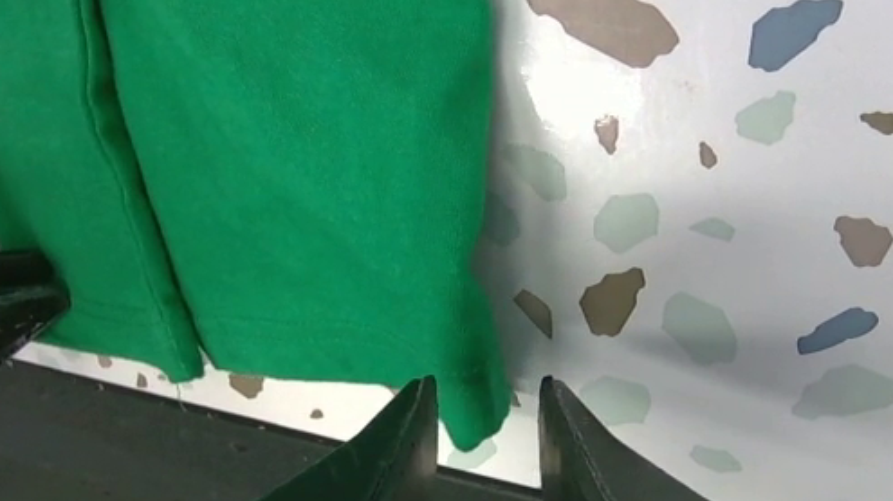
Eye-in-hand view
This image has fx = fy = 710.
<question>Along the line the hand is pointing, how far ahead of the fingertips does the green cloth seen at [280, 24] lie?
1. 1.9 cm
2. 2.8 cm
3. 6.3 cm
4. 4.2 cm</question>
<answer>3. 6.3 cm</answer>
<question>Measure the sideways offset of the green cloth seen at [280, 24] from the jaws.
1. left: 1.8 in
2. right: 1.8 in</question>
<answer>1. left: 1.8 in</answer>
